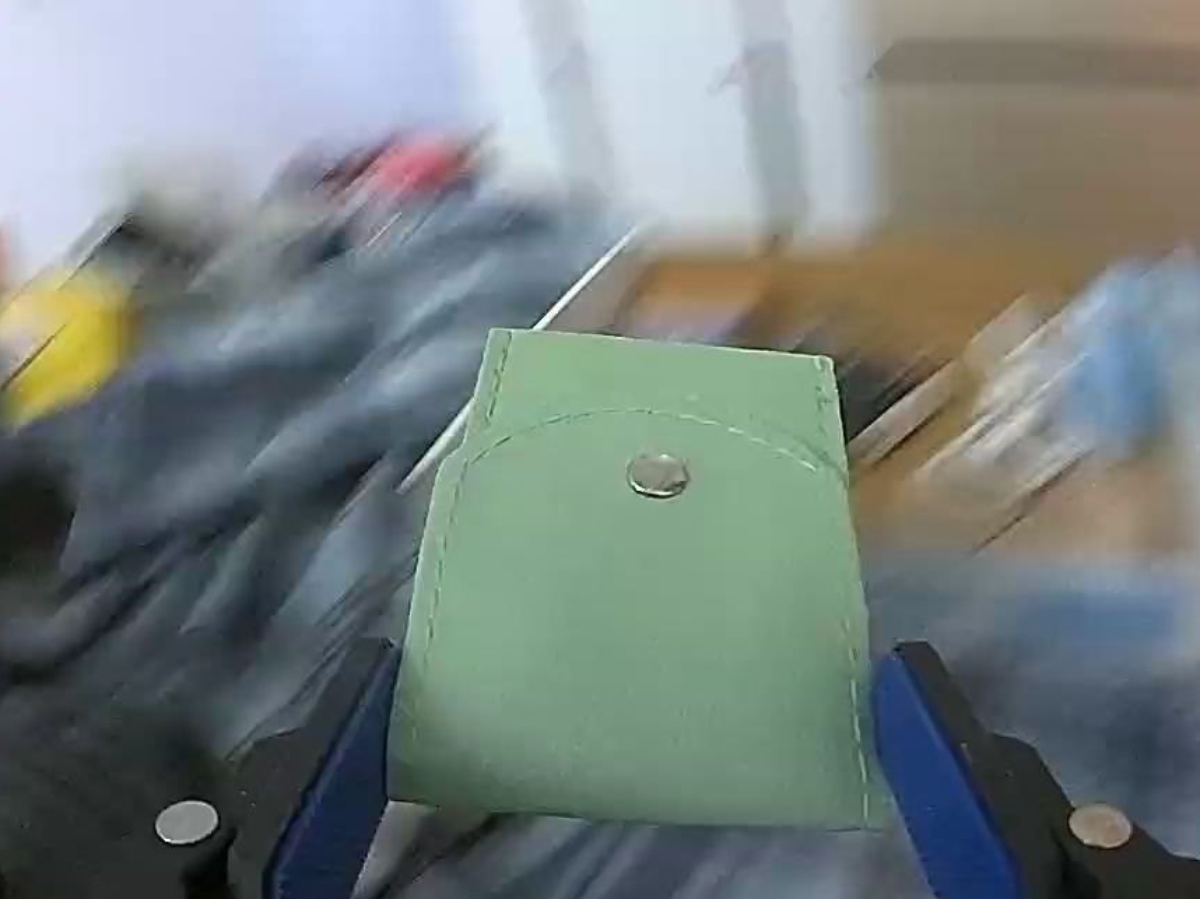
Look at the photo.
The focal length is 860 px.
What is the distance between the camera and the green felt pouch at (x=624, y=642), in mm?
124 millimeters
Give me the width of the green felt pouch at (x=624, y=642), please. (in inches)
2.7 inches
